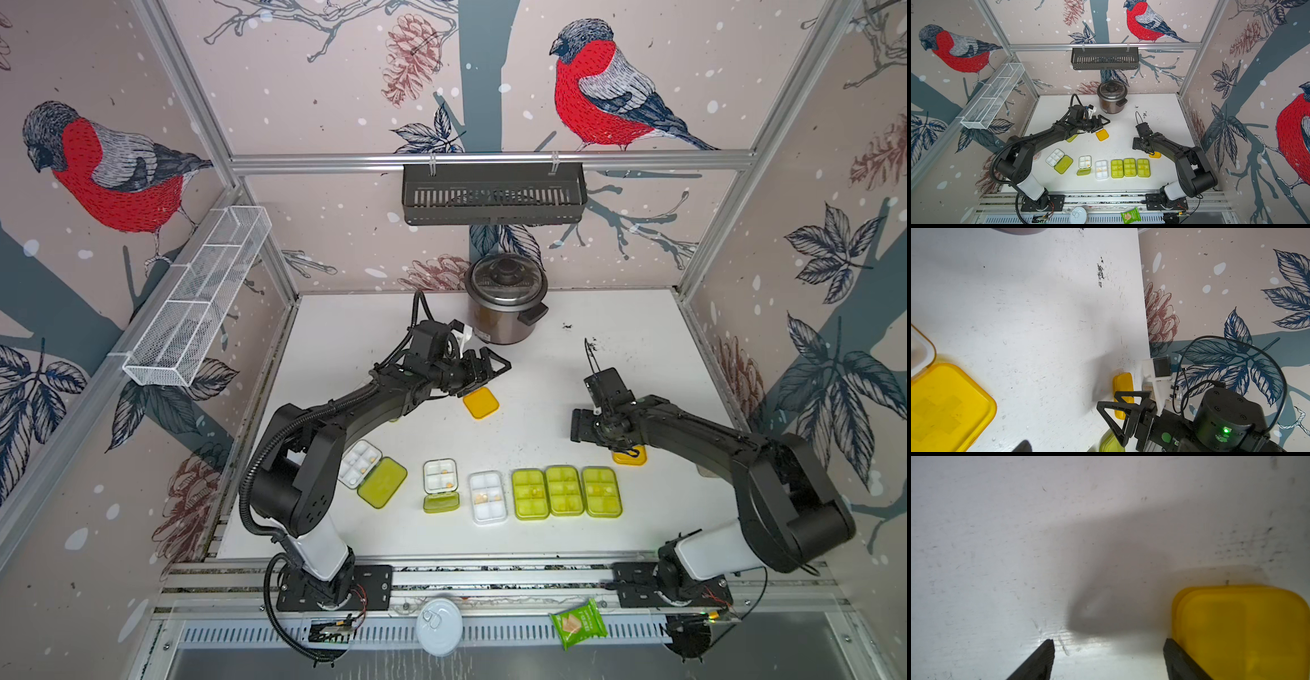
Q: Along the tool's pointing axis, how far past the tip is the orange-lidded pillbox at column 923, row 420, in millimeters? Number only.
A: 37
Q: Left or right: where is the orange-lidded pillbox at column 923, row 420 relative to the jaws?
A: left
